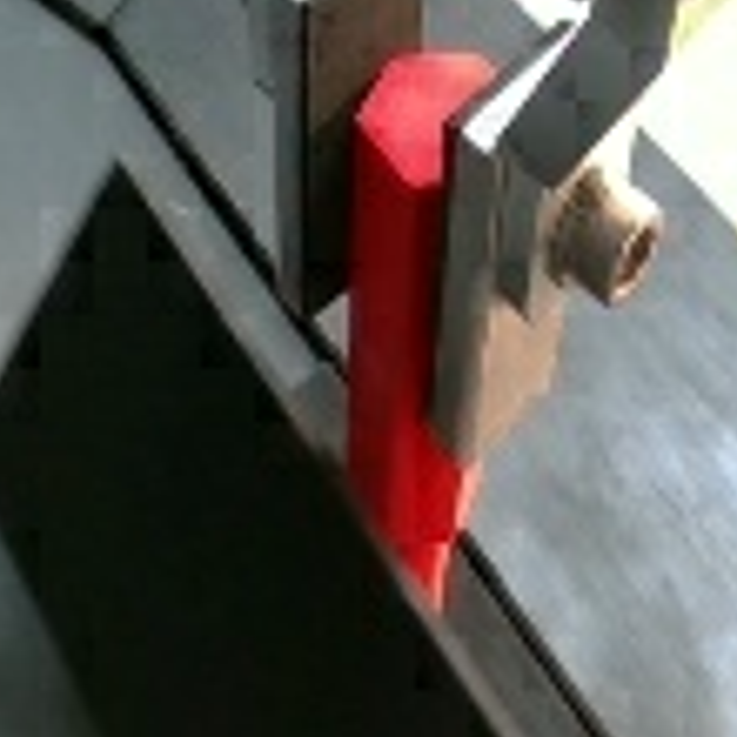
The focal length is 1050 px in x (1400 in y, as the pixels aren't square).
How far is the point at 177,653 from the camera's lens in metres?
0.153

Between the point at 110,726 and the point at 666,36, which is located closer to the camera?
the point at 666,36

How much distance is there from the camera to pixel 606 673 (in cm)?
36.2

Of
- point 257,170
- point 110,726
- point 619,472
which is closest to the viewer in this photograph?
point 110,726

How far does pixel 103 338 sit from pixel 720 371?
0.332 metres

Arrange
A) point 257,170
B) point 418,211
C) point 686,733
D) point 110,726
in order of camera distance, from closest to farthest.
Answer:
point 418,211 < point 110,726 < point 686,733 < point 257,170

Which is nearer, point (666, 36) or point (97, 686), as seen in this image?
point (666, 36)

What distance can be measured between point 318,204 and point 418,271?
0.050 ft

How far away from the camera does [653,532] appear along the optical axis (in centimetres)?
39.5

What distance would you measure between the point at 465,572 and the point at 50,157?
0.189 meters

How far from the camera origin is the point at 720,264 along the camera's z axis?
475 millimetres

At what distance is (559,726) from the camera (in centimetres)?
20.1

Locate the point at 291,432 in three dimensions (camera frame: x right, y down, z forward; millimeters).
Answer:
(-11, 7, 149)

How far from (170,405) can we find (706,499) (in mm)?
295

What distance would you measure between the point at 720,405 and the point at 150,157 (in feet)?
0.808

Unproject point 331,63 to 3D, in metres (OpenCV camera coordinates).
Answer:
(-0.005, -0.028, 0.133)

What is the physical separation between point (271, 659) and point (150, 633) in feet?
0.072

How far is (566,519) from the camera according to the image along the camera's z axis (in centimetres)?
39.4

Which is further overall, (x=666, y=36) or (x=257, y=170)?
(x=257, y=170)

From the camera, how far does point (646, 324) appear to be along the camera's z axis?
0.451m

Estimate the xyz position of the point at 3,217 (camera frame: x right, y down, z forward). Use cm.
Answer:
(-9.4, -2.9, 27.3)

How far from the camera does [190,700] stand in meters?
0.150

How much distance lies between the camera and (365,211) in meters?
0.139
